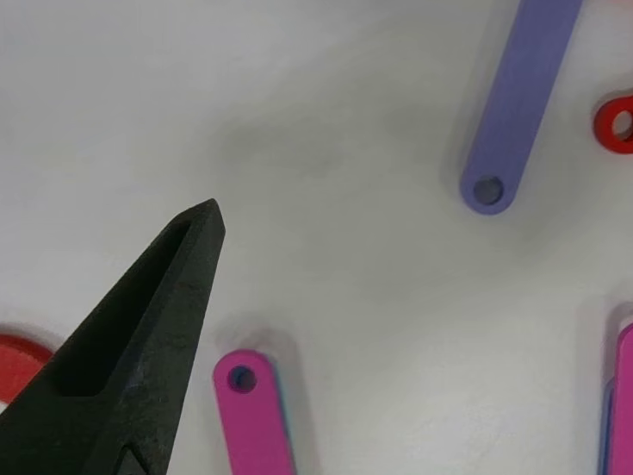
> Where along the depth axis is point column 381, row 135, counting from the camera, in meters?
0.181
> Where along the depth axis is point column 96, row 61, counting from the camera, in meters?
0.190
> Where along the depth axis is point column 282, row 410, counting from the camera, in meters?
0.191
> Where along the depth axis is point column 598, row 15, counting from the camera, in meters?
0.167
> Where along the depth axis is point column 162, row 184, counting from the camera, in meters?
0.193
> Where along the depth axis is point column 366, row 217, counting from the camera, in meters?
0.186
